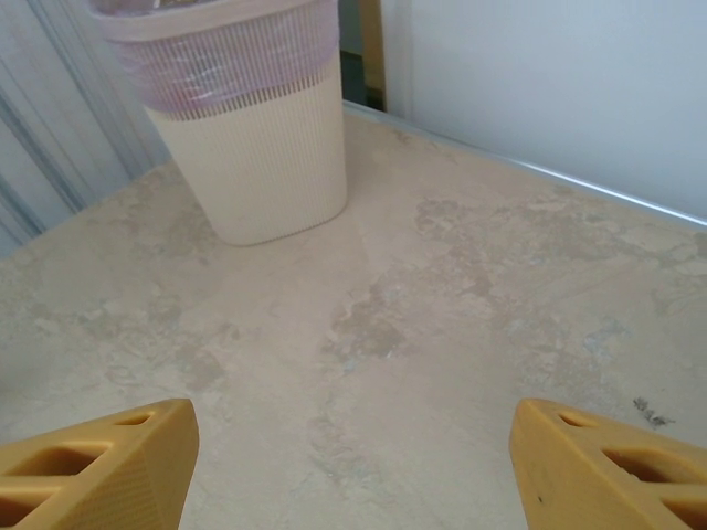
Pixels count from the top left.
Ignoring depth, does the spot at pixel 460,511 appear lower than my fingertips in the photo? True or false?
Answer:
true
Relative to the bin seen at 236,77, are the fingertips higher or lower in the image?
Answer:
lower
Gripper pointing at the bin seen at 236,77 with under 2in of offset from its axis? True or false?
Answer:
false
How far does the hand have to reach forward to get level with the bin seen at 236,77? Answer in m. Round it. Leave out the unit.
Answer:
0.39
